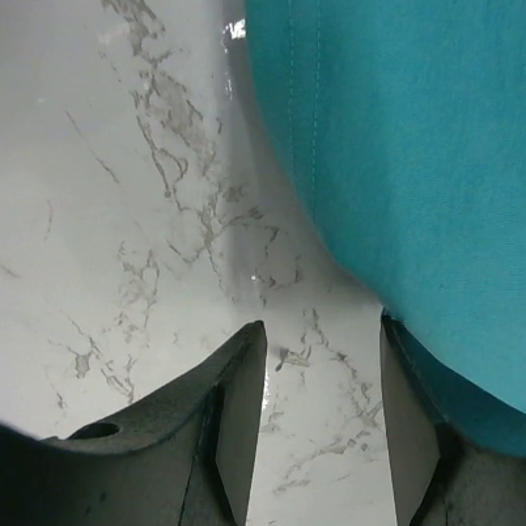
the teal cloth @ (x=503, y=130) horizontal offset from tool tip (cm; use signs: + is right)	+4.7
approach-axis distance from the jaw tips to the teal cloth (cm)	2.9
